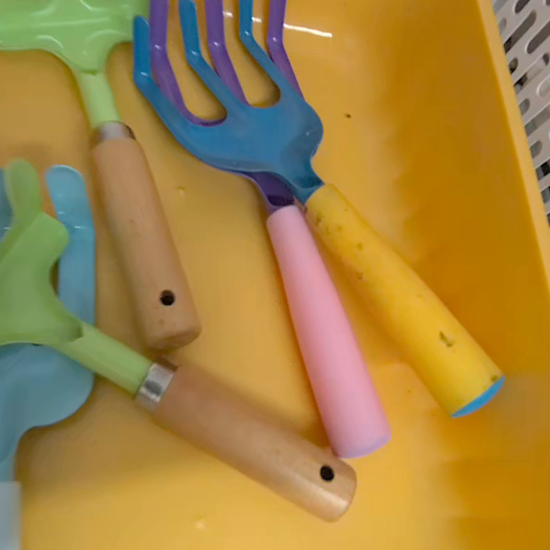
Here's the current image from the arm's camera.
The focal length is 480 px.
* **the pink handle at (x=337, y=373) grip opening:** 2.1 cm
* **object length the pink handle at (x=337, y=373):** 10.1 cm
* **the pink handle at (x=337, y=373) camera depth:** 18.6 cm
